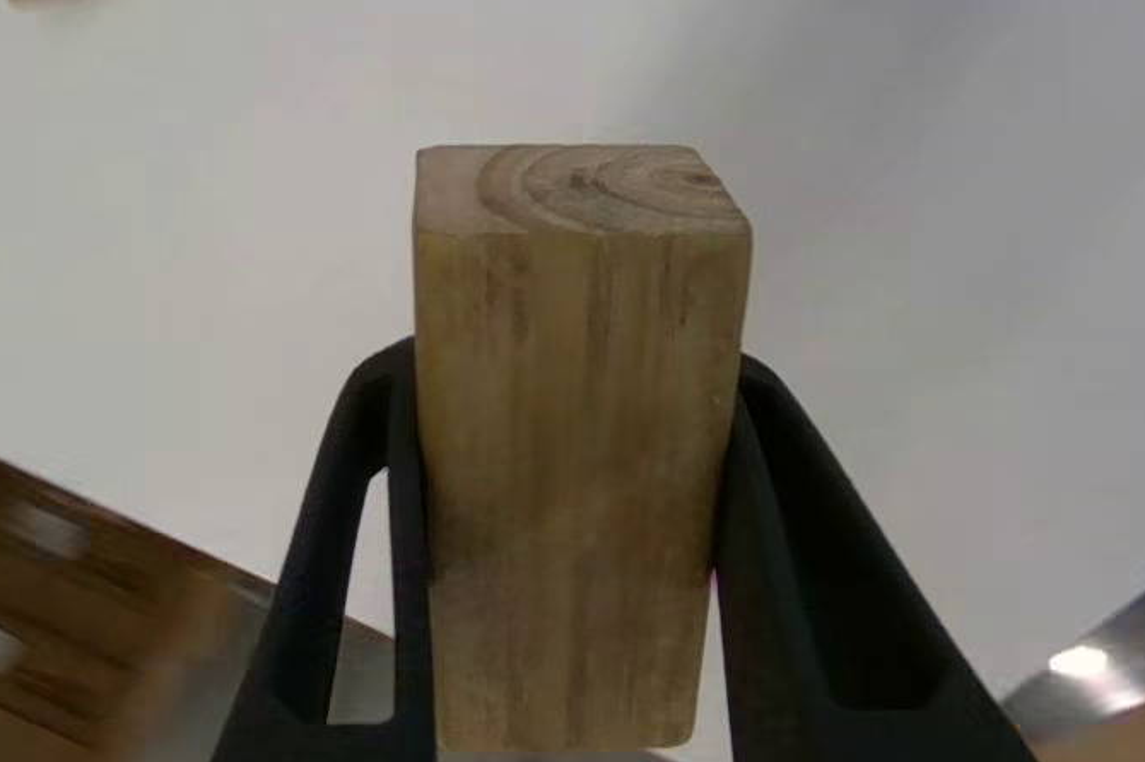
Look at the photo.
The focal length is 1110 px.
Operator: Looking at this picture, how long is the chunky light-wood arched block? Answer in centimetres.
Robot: 6.6
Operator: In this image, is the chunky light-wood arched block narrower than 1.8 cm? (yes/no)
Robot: No
